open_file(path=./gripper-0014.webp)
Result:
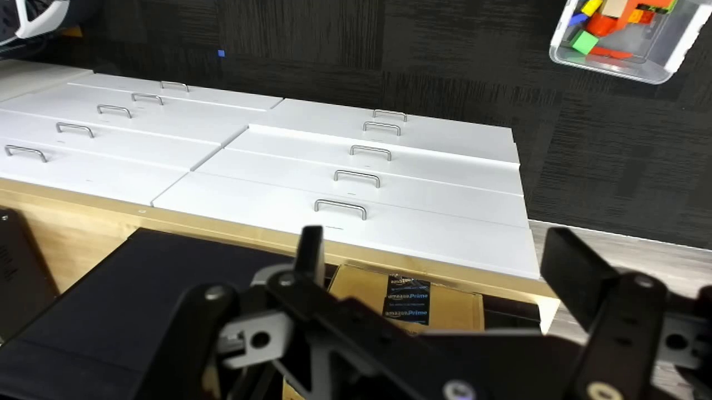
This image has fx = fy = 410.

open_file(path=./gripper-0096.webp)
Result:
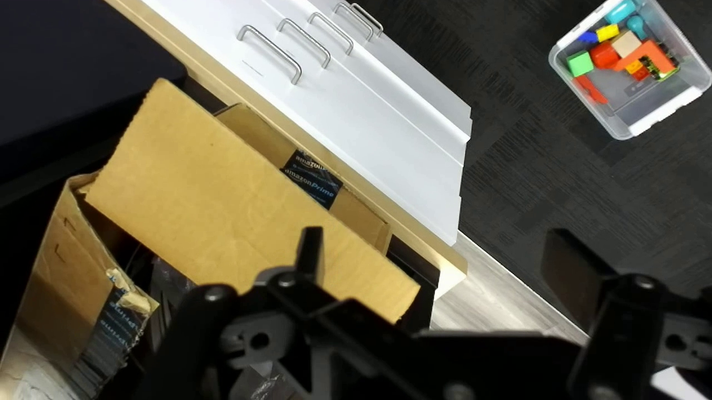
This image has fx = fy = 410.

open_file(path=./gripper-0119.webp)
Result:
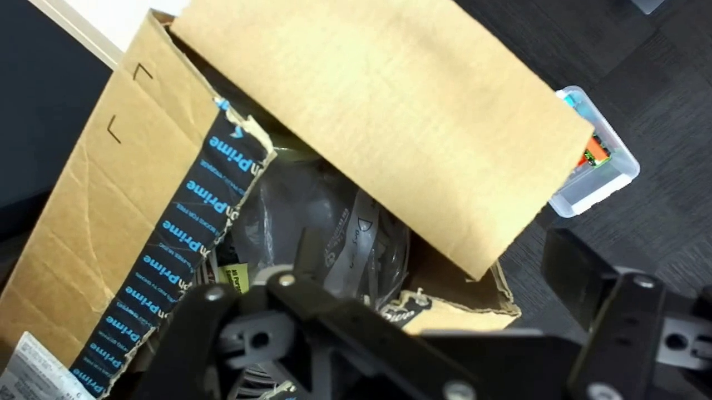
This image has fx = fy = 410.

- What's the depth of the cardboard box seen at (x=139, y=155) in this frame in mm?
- 245mm
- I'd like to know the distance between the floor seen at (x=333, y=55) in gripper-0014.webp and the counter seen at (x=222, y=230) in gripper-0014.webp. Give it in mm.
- 892mm
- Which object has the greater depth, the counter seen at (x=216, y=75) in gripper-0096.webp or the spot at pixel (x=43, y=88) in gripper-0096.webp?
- the counter seen at (x=216, y=75) in gripper-0096.webp
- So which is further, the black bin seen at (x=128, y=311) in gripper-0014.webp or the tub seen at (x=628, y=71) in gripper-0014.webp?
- the tub
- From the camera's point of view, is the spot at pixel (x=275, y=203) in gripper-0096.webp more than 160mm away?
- yes
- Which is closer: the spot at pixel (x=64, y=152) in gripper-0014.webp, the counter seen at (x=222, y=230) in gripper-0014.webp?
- the counter seen at (x=222, y=230) in gripper-0014.webp
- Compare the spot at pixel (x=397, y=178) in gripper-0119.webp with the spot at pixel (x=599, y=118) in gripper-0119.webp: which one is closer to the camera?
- the spot at pixel (x=397, y=178) in gripper-0119.webp
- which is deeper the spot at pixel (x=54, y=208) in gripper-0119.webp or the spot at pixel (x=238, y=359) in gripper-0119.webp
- the spot at pixel (x=54, y=208) in gripper-0119.webp
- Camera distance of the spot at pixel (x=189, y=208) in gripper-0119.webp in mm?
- 241mm
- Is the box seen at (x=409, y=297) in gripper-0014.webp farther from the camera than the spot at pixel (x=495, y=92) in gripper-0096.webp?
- no
